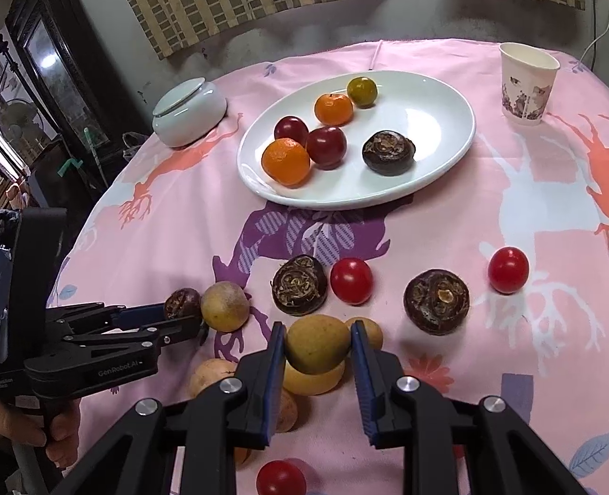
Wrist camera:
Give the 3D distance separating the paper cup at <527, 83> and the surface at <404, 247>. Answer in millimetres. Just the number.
226

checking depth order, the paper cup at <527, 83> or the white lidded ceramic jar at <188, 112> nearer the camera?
paper cup

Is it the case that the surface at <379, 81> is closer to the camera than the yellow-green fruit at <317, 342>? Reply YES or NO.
NO

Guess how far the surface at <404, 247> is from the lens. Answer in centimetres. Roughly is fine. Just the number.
21

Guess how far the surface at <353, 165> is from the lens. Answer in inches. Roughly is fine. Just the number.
11

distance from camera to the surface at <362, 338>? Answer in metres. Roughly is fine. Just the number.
0.10

